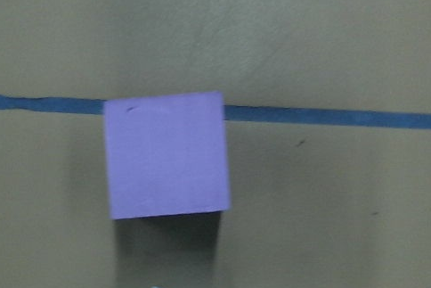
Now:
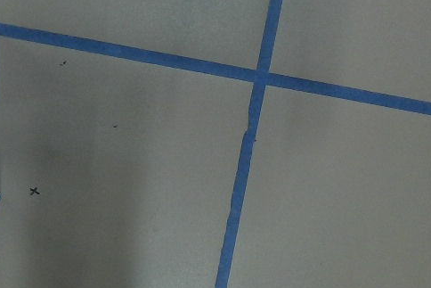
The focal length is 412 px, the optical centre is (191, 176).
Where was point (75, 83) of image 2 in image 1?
[317, 166]
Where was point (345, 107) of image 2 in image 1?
out of view
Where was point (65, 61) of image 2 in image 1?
[302, 141]
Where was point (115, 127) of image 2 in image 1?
[375, 214]
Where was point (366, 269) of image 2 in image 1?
out of view
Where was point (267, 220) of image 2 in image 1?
out of view
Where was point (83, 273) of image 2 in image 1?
out of view
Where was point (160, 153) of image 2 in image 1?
out of view
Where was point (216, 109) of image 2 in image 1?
out of view
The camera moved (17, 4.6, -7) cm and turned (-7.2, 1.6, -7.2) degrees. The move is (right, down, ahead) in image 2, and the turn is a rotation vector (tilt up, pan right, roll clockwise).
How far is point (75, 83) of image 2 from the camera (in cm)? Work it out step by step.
Same point in image 1: (317, 166)
Lens distortion: small
Corrected for the turn = (317, 166) rotated by (7.2, -1.6, 7.2) degrees = (309, 129)
Parallax in x = 309 - 75 = 234 px
Pixels from centre = 309 - 191 = 118 px
Depth = (focal length · move right - pixels from centre · move ahead) / parallax = (412 · 17 - 118 · (-7)) / 234 = (7004 - (-826)) / 234 = 7830 / 234 = 33.5 cm
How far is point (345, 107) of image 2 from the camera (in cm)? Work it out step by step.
Same point in image 1: out of view, so can't triangulate
Depth ≈ 33.9 cm
